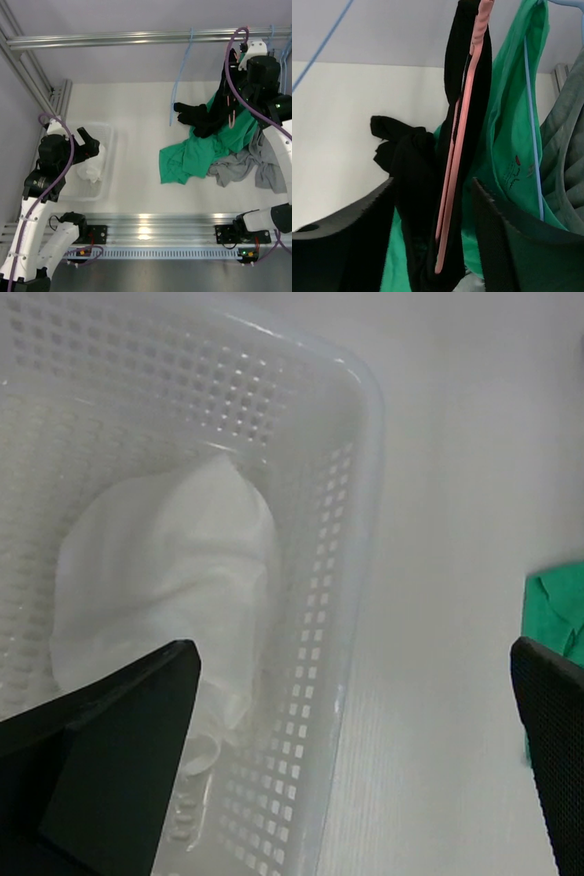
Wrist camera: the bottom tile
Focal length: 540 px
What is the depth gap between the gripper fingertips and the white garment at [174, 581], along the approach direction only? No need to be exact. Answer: 11 centimetres
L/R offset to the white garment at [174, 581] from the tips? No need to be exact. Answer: 10 centimetres to the left
